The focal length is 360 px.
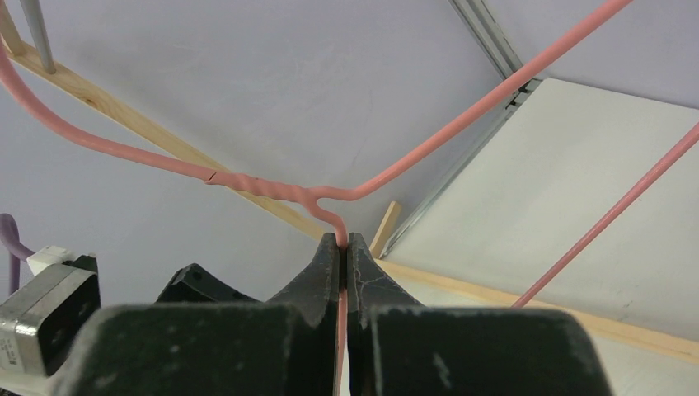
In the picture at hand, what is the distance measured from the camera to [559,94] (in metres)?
0.580

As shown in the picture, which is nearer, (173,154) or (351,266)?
(351,266)

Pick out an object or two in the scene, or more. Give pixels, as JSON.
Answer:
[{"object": "pink wire", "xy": [264, 188]}]

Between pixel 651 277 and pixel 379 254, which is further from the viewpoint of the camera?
pixel 379 254

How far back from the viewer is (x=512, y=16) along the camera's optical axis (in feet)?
1.811

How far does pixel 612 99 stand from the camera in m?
0.508

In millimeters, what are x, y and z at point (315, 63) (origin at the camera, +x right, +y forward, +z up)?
(-51, 554, 212)

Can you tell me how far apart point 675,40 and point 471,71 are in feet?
1.013

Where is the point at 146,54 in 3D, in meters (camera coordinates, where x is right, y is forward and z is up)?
(-0.270, 0.474, 0.194)

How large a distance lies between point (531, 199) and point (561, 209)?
0.047 meters

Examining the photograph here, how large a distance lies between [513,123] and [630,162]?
202 millimetres

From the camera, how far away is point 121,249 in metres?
0.584

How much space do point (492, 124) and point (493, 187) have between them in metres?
0.166

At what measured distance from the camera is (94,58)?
457 mm

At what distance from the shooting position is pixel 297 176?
2.077 ft

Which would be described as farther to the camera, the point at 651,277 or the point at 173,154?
the point at 173,154

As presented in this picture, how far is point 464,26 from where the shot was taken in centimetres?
60.9

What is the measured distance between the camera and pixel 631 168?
44.7 centimetres
